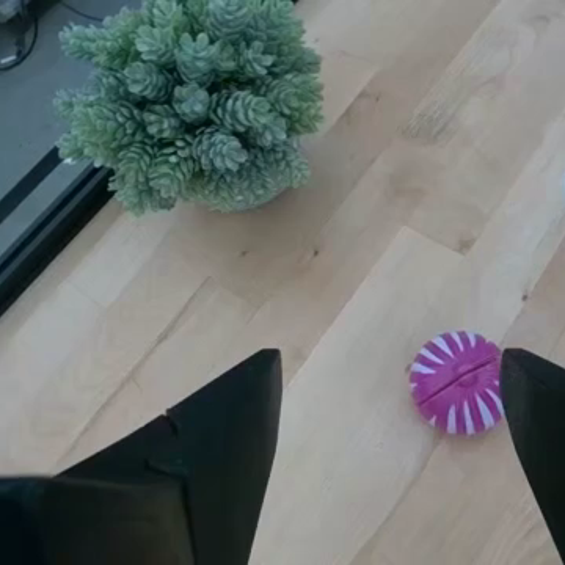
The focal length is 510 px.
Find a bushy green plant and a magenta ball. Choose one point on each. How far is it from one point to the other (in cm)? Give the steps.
Bushy green plant: pixel (193, 109), depth ≈ 25.1 cm
Magenta ball: pixel (455, 366), depth ≈ 26.1 cm
Offset in the image plane ≈ 18.5 cm
Depth offset = 26.1 − 25.1 = 1.0 cm
Straight-line distance = √(offset in the image plane² + depth offset²) = √(18.5² + 1.0²) = 18.5 cm
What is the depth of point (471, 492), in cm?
27.2
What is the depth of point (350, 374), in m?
0.307
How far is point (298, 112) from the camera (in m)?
0.288
